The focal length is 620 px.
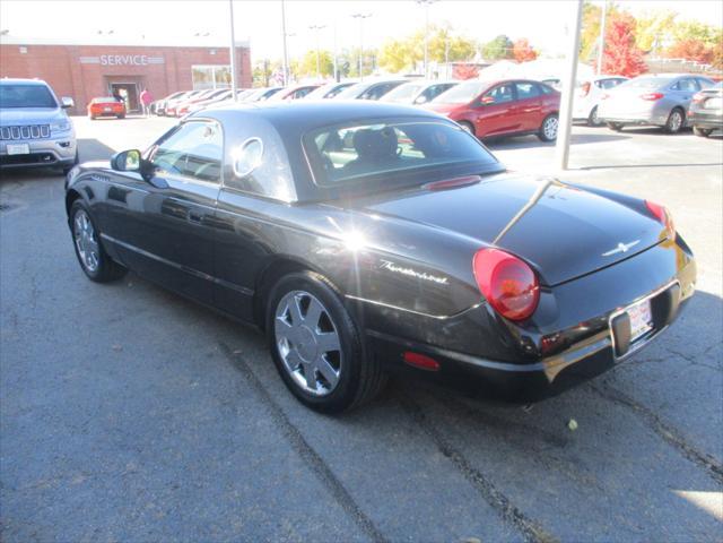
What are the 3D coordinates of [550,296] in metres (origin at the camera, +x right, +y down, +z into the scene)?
(0.75, 0.10, 2.43)

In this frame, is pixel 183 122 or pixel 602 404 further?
pixel 183 122

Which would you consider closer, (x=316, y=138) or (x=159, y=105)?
(x=316, y=138)

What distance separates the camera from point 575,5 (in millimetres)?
9734

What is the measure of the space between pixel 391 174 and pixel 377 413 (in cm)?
131

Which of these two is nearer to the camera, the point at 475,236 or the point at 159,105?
the point at 475,236

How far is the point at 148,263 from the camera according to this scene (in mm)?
4379

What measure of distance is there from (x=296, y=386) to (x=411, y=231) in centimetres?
114

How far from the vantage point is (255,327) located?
3582 mm

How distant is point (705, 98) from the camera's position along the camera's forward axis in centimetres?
1418

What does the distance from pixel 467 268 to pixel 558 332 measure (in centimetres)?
43

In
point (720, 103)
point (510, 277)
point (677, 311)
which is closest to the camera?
point (510, 277)

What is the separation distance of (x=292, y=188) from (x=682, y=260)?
202 cm

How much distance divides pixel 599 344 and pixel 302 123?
1955 millimetres

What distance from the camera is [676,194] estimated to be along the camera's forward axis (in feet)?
27.4

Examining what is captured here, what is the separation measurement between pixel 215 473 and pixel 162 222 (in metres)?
1.92

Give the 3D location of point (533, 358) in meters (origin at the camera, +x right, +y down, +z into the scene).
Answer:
(0.66, 0.33, 2.37)

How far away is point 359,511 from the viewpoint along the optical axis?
8.16 ft

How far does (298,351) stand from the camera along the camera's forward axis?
10.6 feet

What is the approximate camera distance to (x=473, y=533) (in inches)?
92.5

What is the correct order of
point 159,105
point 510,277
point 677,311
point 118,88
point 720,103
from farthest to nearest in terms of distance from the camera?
point 118,88 > point 159,105 > point 720,103 > point 677,311 > point 510,277

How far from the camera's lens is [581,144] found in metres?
14.4

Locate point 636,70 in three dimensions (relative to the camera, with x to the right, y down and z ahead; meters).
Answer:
(21.58, -15.73, 48.25)
